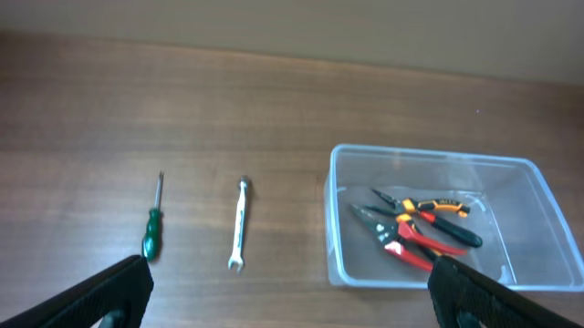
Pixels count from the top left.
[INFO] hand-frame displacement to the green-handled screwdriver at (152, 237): Left: 19 cm, down: 19 cm, forward: 25 cm
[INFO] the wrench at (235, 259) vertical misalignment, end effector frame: Down: 22 cm
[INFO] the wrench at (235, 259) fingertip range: 33 cm
